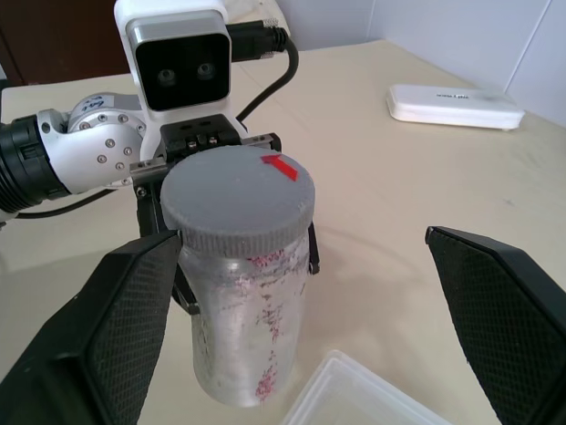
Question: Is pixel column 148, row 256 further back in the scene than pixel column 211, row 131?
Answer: No

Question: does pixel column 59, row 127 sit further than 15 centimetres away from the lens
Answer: Yes

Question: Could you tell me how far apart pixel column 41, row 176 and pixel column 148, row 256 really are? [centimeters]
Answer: 18.6 centimetres

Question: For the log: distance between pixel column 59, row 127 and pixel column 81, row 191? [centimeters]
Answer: 4.3 centimetres

